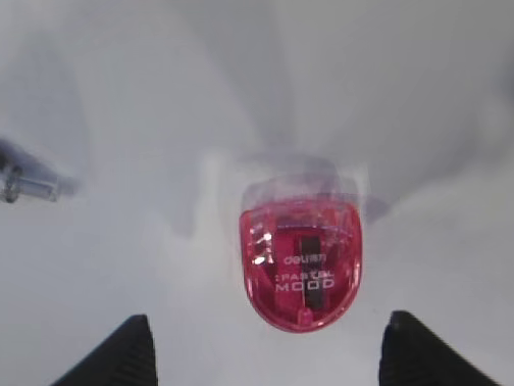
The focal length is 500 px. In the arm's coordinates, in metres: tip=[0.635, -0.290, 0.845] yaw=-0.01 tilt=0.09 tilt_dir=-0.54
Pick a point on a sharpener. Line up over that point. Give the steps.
Sharpener: at (302, 264)
Going straight down, the gripper lands at: (256, 264)
Error right in the image ≈ 0.014 m
Error up in the image ≈ 0.000 m
Image right, in the arm's axes = (cos(yaw), sin(yaw)) = (cos(-0.01), sin(-0.01)) = (1.000, -0.010)
Image up, in the arm's axes = (-sin(yaw), cos(yaw)) = (0.010, 1.000)
Move = error right · image right + error up · image up = 0.014 · (1.000, -0.010) + 0.000 · (0.010, 1.000) = (0.014, 0.000) m
New position = tip + move = (0.635, -0.290) + (0.014, 0.000) = (0.649, -0.290) m
Length of the move = √(0.014² + 0.000²) = 0.014 m
Lined up before moving (within 0.02 m)? 0.014 < 0.02, so yes
